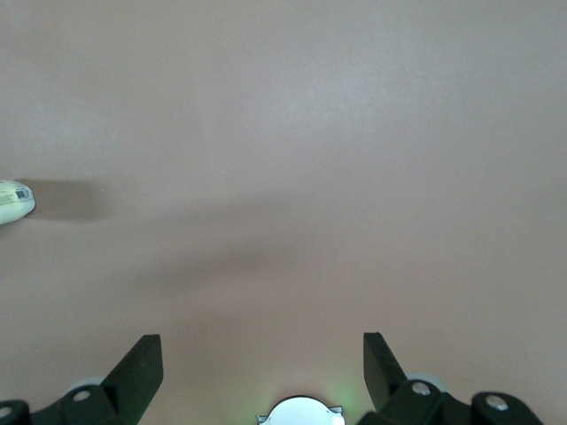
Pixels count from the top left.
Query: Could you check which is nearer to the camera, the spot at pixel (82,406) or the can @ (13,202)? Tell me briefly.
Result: The spot at pixel (82,406) is closest.
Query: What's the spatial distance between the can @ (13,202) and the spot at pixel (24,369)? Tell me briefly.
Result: The distance is about 38 centimetres.
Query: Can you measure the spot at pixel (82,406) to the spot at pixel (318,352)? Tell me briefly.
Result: ~67 centimetres
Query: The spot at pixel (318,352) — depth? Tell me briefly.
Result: The spot at pixel (318,352) sits about 71 centimetres away.
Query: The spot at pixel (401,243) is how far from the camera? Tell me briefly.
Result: It's roughly 66 centimetres from the lens.
